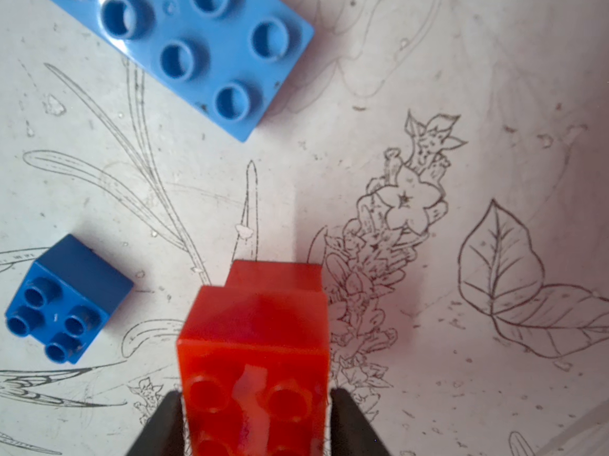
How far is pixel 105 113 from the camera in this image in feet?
0.35

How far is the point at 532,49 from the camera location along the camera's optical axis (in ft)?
0.33

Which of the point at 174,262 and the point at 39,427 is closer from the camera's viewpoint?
the point at 174,262

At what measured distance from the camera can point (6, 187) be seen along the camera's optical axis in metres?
0.12

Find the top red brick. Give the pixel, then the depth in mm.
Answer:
(254, 392), 77 mm

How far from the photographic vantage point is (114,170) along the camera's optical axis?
0.379 feet

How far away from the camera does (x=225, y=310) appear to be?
81 millimetres

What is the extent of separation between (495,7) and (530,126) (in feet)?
0.11

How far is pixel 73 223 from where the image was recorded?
0.407ft

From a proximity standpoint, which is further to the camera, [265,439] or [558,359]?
[558,359]

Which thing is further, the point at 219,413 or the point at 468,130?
the point at 468,130

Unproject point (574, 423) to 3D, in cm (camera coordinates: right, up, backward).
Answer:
(10.2, -7.0, -15.7)

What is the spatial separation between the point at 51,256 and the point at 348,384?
12.4 centimetres

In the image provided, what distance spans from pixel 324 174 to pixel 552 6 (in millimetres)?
69

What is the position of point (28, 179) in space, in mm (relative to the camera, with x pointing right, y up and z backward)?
(-102, 16, -117)

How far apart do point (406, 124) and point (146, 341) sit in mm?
129

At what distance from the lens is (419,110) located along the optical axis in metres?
0.11

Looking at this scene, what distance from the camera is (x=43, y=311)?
118 mm
